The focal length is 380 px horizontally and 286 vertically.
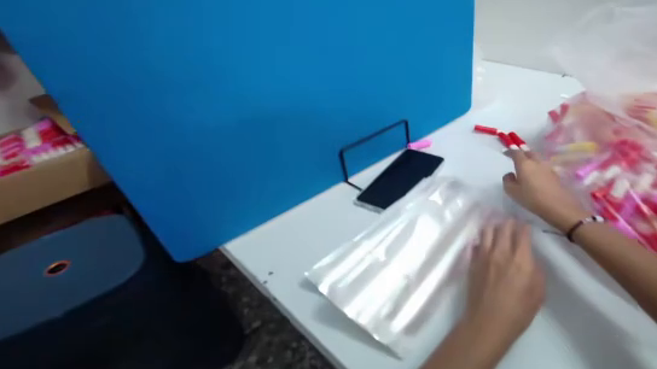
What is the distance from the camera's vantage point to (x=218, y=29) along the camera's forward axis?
38.1 centimetres

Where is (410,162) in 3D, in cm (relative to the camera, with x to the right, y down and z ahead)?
(14.0, -4.6, 66.2)

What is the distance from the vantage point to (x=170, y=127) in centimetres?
42.6

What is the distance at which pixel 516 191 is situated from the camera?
0.450m

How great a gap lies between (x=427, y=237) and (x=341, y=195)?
0.179 meters

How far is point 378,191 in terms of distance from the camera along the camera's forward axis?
0.618m

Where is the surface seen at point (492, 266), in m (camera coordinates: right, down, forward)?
(0.167, 0.108, 0.408)

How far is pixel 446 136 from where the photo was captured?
2.316 feet

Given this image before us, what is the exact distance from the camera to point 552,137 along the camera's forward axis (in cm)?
56.5

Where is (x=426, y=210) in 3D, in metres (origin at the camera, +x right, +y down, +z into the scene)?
(0.126, 0.044, 0.507)

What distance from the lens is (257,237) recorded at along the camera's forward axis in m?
0.595

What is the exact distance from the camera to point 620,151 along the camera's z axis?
0.415 meters

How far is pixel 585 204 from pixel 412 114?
0.329m

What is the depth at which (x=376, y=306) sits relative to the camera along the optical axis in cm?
45.1
